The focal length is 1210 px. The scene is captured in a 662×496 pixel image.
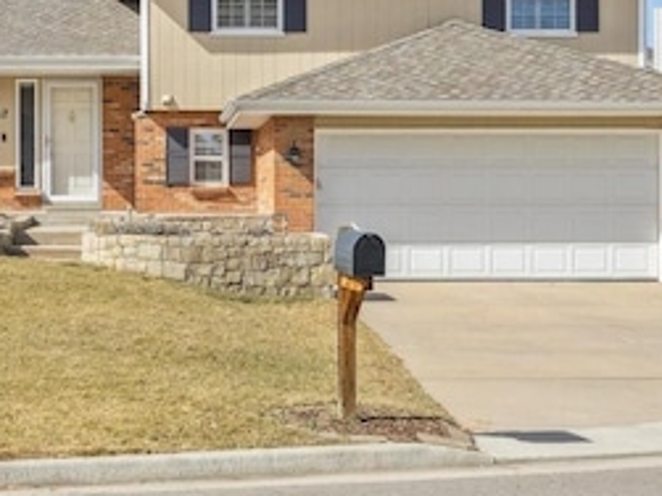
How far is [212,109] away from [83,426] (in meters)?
13.6

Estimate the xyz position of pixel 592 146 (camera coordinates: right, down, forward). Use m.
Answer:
(4.02, -1.58, 19.21)

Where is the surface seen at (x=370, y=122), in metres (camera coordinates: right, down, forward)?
(0.59, -1.92, 18.64)

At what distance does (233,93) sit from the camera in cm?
2147

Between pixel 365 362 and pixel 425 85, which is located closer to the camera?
pixel 365 362

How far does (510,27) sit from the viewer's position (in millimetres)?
22366

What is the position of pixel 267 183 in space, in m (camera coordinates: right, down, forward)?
(-1.01, -1.03, 19.19)

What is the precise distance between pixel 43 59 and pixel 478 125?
27.3ft

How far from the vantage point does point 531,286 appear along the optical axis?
728 inches

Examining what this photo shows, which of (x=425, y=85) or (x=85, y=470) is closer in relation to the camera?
(x=85, y=470)

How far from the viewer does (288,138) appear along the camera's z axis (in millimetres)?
18403

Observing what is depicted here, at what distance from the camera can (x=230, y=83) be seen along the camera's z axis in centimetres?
2147

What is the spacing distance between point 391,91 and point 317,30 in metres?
3.67

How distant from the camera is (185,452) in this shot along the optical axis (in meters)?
8.01

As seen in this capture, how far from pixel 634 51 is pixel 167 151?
8.62 m

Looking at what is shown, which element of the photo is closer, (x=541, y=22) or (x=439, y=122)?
(x=439, y=122)

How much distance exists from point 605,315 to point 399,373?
17.6 feet

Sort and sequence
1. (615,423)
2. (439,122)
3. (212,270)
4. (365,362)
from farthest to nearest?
1. (439,122)
2. (212,270)
3. (365,362)
4. (615,423)

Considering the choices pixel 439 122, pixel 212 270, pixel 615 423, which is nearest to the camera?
pixel 615 423

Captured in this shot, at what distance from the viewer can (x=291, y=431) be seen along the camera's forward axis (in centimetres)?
855

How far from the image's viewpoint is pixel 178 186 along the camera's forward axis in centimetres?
2165

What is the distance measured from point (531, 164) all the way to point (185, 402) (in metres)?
11.0

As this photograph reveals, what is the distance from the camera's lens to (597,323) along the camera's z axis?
15158 millimetres
